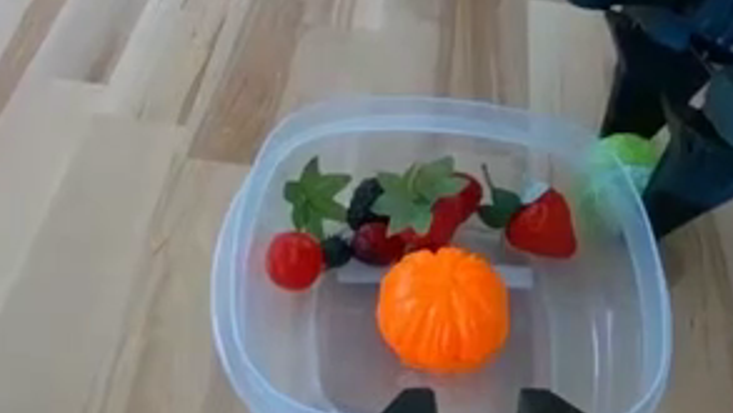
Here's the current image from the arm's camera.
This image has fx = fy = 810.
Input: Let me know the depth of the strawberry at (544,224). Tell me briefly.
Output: Roughly 35.2 cm from the viewpoint.
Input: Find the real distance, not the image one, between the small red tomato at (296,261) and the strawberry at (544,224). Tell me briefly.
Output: Close to 10.9 cm.
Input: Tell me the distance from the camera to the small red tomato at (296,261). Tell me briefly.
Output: The small red tomato at (296,261) sits about 34.4 cm away.
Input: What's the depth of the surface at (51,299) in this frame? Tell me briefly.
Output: The depth is 34.7 cm.
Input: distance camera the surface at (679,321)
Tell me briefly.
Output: The depth is 35.7 cm.
